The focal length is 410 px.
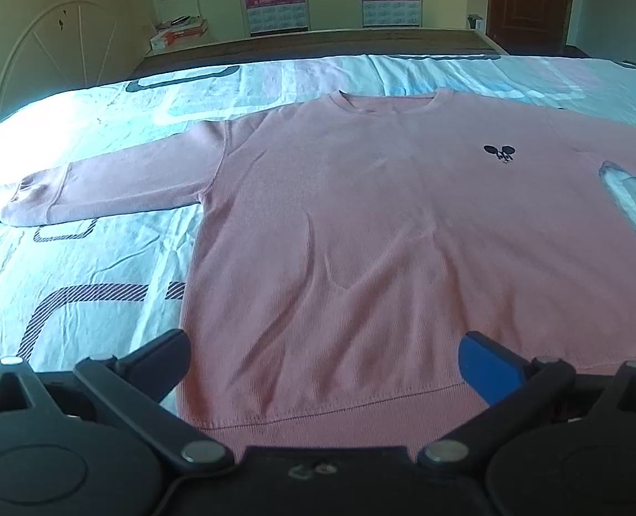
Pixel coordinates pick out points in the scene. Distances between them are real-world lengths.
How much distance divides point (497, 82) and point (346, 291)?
0.548 metres

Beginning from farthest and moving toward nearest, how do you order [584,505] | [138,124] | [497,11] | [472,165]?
[497,11], [138,124], [472,165], [584,505]

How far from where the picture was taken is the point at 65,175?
0.554 meters

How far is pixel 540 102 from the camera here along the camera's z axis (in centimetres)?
60.1

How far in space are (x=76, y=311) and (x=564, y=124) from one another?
71.4cm

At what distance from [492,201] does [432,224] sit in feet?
0.286

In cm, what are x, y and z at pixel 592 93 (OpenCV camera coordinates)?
(53.6, -31.5, 62.6)

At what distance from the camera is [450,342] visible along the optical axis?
1.050 feet

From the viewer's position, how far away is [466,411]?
0.913ft

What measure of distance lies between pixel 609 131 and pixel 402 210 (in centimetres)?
42.6

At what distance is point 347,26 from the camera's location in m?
2.426

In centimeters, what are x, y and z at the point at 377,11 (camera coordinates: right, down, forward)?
(38.6, -162.0, 235.7)

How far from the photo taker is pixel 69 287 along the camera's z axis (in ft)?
1.308

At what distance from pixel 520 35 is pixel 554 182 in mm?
3324

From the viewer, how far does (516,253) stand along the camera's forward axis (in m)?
0.383

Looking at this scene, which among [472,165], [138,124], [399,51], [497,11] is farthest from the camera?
[497,11]

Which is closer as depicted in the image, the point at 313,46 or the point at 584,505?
the point at 584,505

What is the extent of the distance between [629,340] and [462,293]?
17.3cm

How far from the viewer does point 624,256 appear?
361mm

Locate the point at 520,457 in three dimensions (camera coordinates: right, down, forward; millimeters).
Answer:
(33, 33, 56)

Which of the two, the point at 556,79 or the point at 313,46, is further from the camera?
the point at 313,46

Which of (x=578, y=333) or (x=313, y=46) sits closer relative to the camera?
(x=578, y=333)

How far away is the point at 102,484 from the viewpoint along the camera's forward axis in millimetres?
49
